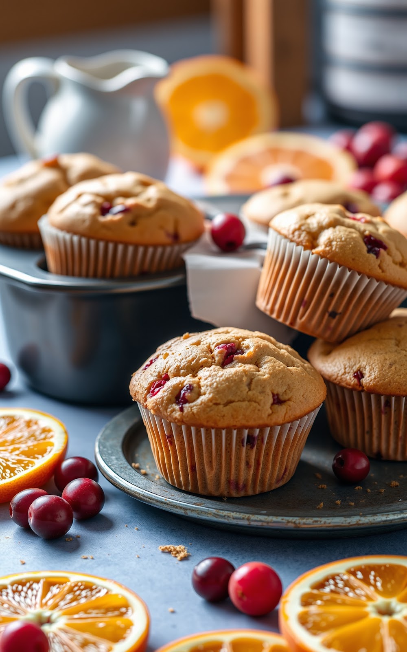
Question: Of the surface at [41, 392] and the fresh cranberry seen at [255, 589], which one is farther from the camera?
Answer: surface at [41, 392]

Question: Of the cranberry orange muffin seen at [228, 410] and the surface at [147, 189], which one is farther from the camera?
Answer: surface at [147, 189]

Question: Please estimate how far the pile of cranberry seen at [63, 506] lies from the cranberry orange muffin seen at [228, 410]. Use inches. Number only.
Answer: 2.7

